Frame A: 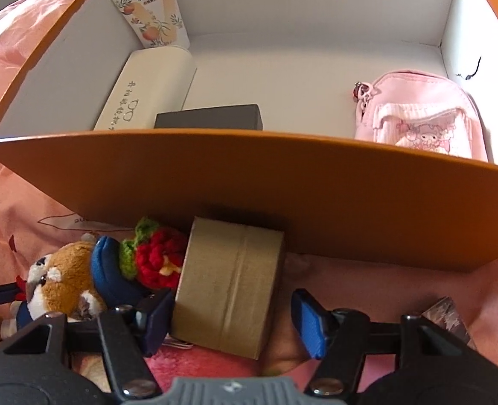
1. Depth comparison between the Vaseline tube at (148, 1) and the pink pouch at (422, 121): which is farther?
the Vaseline tube
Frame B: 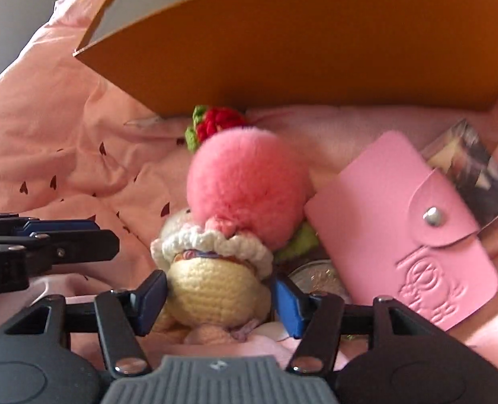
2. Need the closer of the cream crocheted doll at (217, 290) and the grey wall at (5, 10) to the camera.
the cream crocheted doll
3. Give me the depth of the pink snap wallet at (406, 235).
approximately 0.133 metres
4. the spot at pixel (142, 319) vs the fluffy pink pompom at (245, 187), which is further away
the fluffy pink pompom at (245, 187)
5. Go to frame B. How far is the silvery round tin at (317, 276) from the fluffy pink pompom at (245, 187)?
approximately 0.072 metres
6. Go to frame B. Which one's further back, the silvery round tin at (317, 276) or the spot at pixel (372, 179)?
the silvery round tin at (317, 276)
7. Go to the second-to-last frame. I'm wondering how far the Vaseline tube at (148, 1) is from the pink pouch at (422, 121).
approximately 0.239 metres
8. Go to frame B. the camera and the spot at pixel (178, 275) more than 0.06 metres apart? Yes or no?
yes
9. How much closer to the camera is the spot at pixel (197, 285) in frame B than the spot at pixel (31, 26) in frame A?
0.139 metres
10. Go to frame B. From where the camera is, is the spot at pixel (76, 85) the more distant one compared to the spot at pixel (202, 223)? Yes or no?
yes
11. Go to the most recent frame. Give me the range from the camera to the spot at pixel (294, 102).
approximately 0.213 metres
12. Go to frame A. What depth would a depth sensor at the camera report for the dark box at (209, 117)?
approximately 0.208 metres
